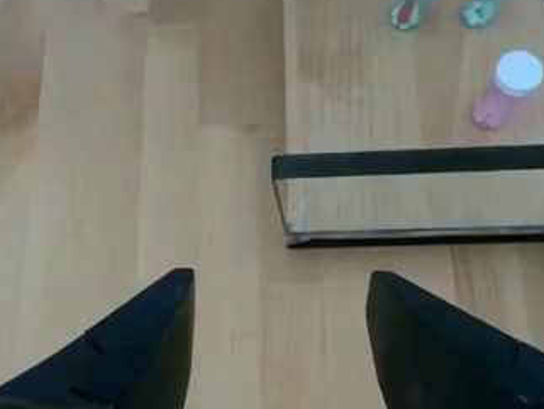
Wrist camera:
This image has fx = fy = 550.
[request] If you stretched a string from the point at column 133, row 50 straight to the point at column 138, row 377, how long would it be?
[reply] 450 millimeters
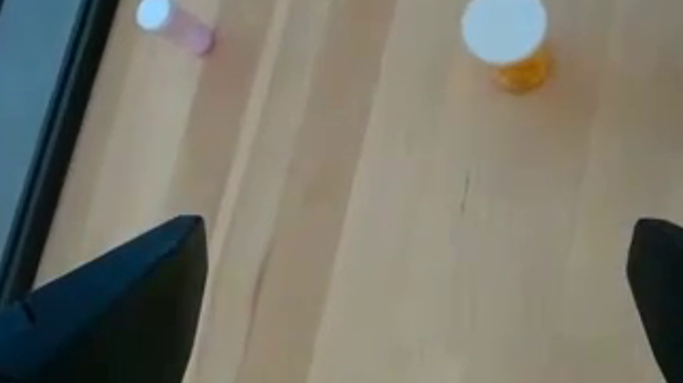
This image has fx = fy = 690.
[request] If you stretched a string from the orange medicine bottle located at column 505, row 37 straight to the point at column 360, row 137, how long would it be?
[reply] 129 millimeters
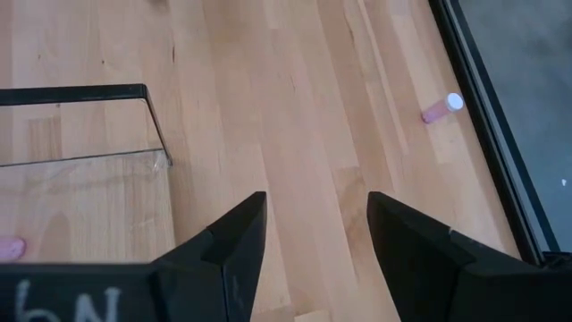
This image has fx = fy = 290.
[request] If you stretched a string from the pink bottle located at column 443, row 106 straight to the point at column 248, row 108, how long would it be?
[reply] 294 millimeters
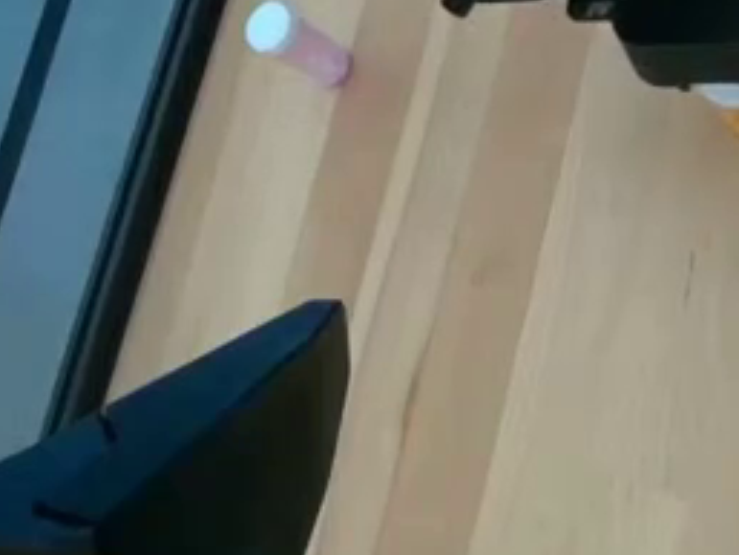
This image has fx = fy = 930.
[request] If you stretched a string from the point at column 441, row 93 straight to the point at column 418, row 429, how long would it be?
[reply] 174 millimeters
